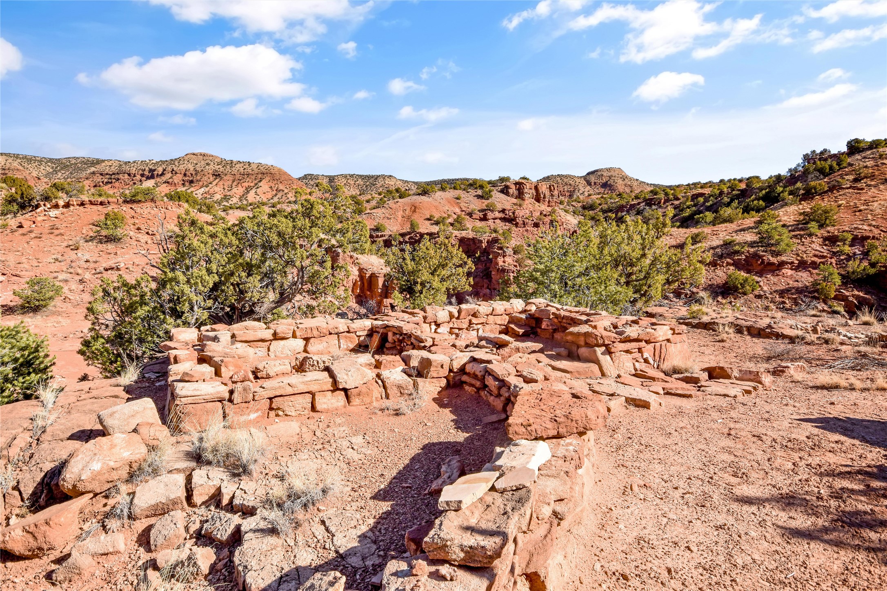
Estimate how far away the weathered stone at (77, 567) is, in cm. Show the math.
Opposite edges: (52, 573), (96, 564)
Physical span ≈ 38.9 cm
Span in the image = √((96 − 52)² + (573 − 564)²) = 45 px
Focal length ≈ 400 px
Depth = focal length × physical span ÷ span in the image = 400 × 38.9 ÷ 45 = 345.8 cm
